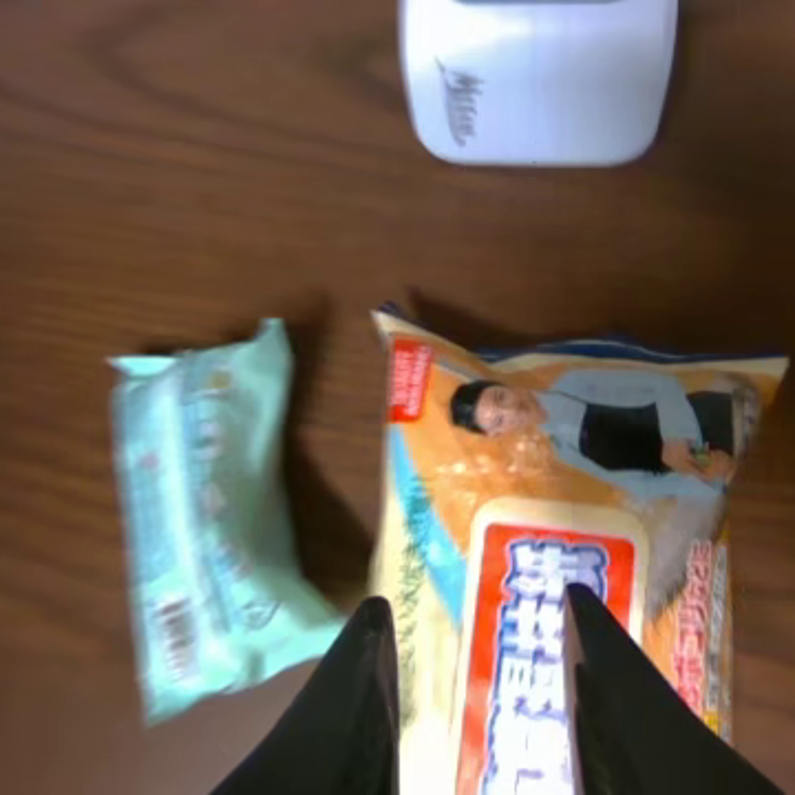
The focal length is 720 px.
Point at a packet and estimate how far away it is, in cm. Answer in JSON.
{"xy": [232, 619], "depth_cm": 21.0}
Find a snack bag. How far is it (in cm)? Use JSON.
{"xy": [566, 444], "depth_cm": 18.4}
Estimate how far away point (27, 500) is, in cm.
26.5
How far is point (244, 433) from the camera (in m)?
0.224
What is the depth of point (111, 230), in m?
0.289
